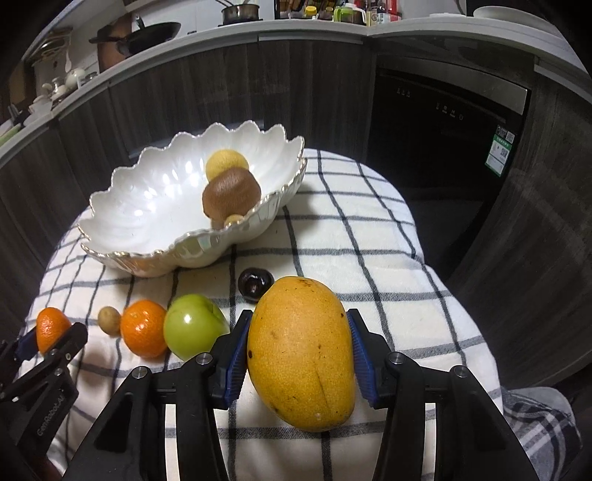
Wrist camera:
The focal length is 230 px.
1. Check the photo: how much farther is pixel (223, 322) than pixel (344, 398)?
64 mm.
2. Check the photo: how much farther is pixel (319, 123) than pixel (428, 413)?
643 mm.
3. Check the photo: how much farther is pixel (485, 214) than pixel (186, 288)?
130 mm.
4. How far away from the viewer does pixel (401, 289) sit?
187 mm.
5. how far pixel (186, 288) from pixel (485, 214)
491 mm.
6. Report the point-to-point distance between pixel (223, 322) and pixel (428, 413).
160 mm.
